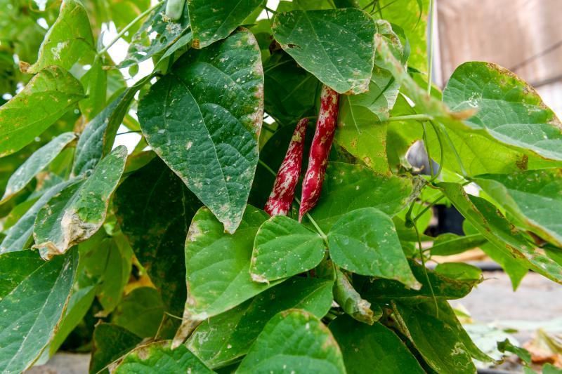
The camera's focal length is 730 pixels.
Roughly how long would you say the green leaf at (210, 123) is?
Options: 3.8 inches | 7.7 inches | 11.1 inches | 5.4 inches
5.4 inches
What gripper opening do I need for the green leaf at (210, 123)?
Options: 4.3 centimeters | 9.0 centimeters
9.0 centimeters
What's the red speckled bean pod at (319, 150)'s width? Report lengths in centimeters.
1.4 centimeters
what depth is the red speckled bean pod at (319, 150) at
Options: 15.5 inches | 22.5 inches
22.5 inches
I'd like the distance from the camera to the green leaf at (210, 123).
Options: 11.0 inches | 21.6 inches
21.6 inches
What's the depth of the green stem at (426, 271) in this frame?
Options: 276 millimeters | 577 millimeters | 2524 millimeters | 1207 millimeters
577 millimeters
